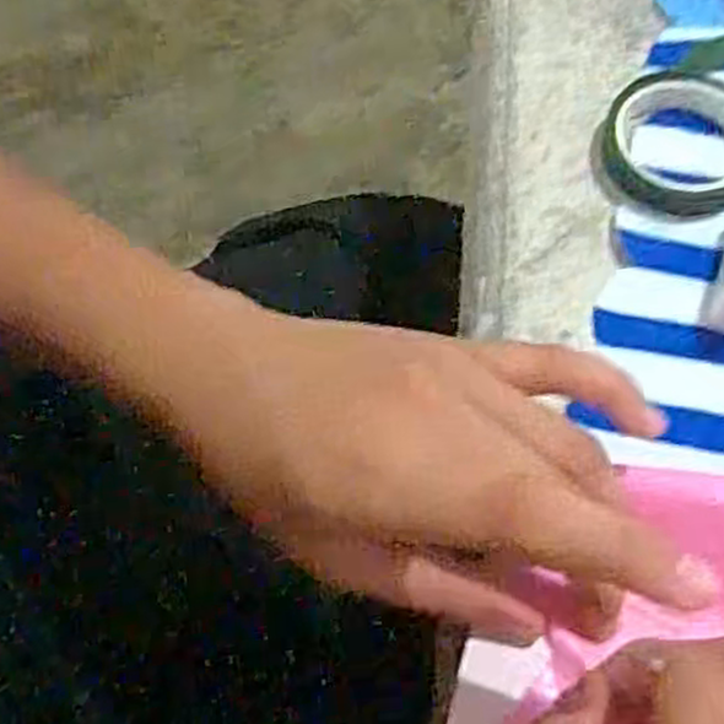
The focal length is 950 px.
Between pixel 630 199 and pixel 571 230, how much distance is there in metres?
0.024

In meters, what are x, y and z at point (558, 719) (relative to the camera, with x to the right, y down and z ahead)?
(0.051, 0.093, 0.252)

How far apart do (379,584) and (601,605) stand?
62 mm

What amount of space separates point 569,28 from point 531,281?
11.8 cm

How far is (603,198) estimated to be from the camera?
35.0 centimetres

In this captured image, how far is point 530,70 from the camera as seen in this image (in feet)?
1.245

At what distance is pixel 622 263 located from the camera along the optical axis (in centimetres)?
33.8

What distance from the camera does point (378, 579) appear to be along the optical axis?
11.05 inches

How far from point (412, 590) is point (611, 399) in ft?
0.261

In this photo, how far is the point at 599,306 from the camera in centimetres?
33.2

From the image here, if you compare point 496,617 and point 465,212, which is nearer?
point 496,617

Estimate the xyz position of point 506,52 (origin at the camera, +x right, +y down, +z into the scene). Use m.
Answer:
(0.058, -0.124, 0.385)

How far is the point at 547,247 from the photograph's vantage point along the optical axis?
1.130 feet

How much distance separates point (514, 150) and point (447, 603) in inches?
6.93

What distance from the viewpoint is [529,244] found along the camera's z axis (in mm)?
346

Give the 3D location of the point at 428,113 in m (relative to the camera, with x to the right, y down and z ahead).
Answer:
(0.027, -0.098, 0.378)

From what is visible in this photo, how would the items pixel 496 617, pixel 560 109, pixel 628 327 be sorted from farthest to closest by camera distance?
pixel 560 109
pixel 628 327
pixel 496 617

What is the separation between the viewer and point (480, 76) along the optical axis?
1.254 feet

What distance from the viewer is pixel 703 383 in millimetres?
321

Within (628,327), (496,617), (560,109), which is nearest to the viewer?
(496,617)

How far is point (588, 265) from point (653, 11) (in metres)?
0.121
